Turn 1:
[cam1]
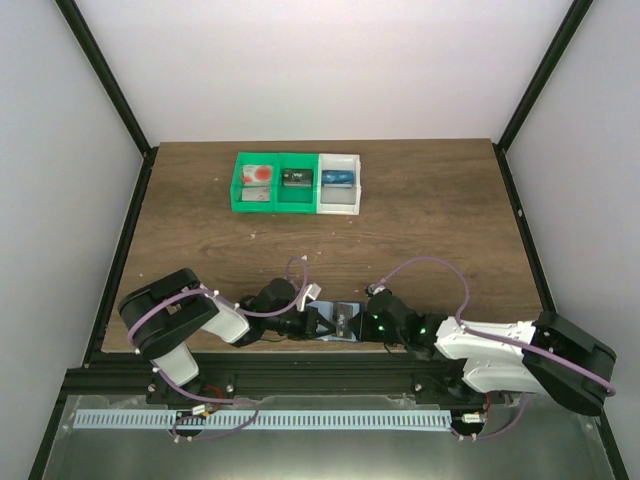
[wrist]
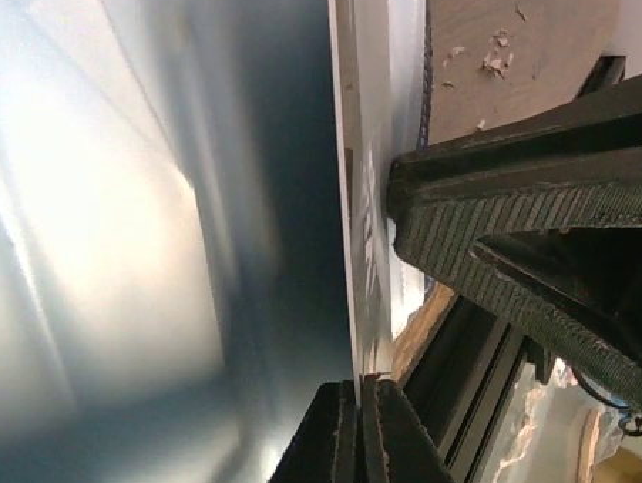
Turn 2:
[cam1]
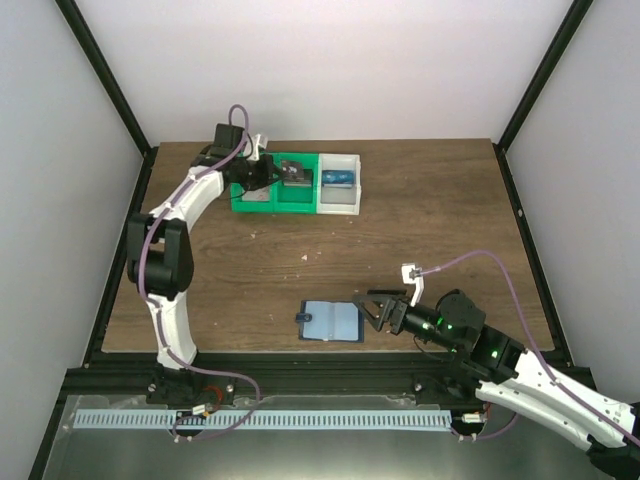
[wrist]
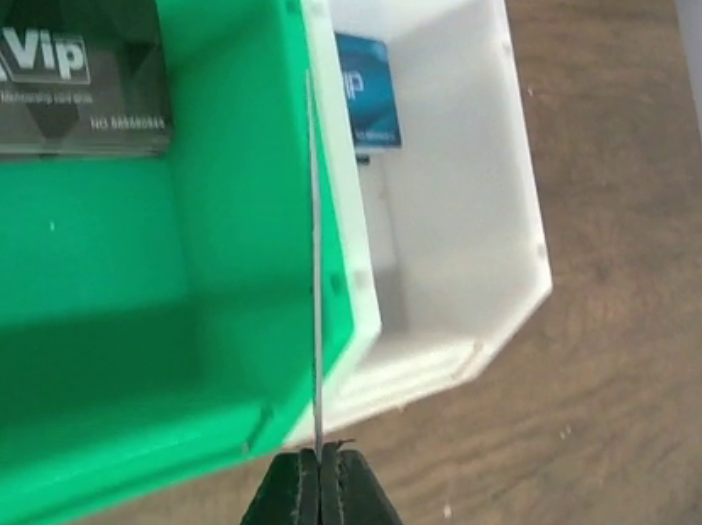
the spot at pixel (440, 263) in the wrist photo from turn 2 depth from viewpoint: 32.3 cm
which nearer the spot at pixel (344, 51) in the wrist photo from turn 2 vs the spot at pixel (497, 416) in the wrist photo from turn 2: The spot at pixel (344, 51) in the wrist photo from turn 2
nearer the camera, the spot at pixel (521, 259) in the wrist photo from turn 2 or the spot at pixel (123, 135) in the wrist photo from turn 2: The spot at pixel (123, 135) in the wrist photo from turn 2
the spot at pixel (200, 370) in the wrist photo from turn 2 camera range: 25.3 cm
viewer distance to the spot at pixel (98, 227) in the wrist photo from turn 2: 23.4 cm
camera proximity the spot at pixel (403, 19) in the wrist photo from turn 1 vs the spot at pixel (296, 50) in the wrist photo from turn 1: The spot at pixel (296, 50) in the wrist photo from turn 1
